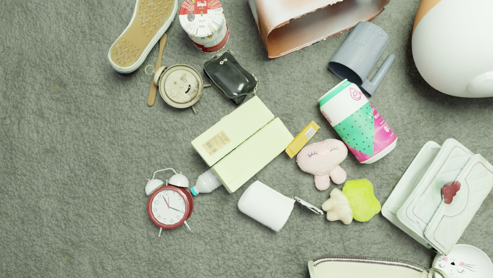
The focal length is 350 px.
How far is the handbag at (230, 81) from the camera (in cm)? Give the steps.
Opposite edges: (217, 54), (253, 95)
Real size ≈ 11.8 cm
Size in pixels = √((253 - 217)² + (95 - 54)²) = 55 px
Distance from the camera = focal length × real size / size in pixels = 350 × 11.8 / 55 = 75.1 cm
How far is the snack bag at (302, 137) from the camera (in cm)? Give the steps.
Opposite edges: (316, 123), (287, 154)
Real size ≈ 9.0 cm
Size in pixels = √((316 - 287)² + (154 - 123)²) = 42 px
Distance from the camera = focal length × real size / size in pixels = 350 × 9.0 / 42 = 75.0 cm
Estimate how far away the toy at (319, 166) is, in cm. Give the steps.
Opposite edges: (297, 154), (347, 154)
Real size ≈ 10.7 cm
Size in pixels = 347 - 297 = 50 px
Distance from the camera = focal length × real size / size in pixels = 350 × 10.7 / 50 = 74.9 cm
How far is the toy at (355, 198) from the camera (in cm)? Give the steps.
Opposite edges: (321, 205), (381, 205)
Real size ≈ 12.4 cm
Size in pixels = 381 - 321 = 60 px
Distance from the camera = focal length × real size / size in pixels = 350 × 12.4 / 60 = 72.3 cm
